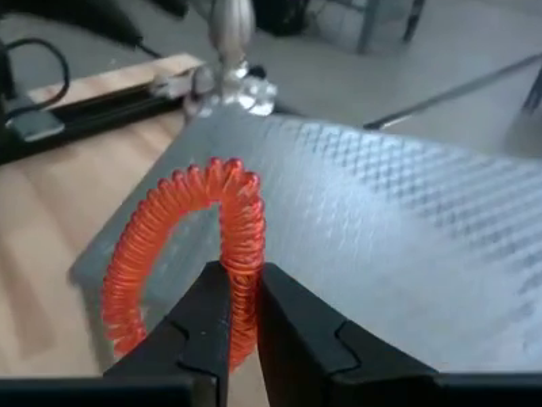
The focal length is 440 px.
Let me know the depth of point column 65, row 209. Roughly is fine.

46 centimeters

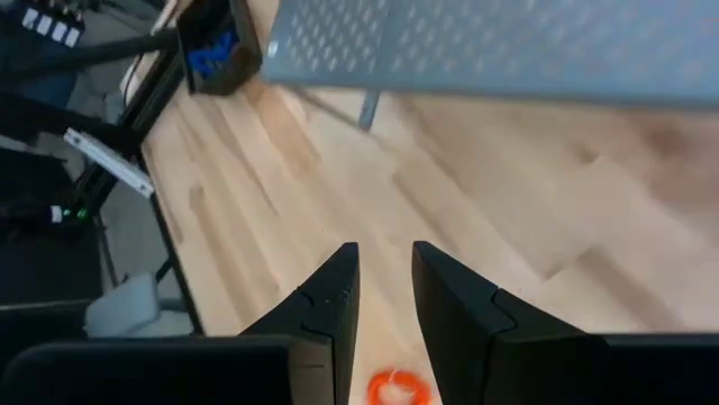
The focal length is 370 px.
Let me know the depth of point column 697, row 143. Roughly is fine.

24 centimeters

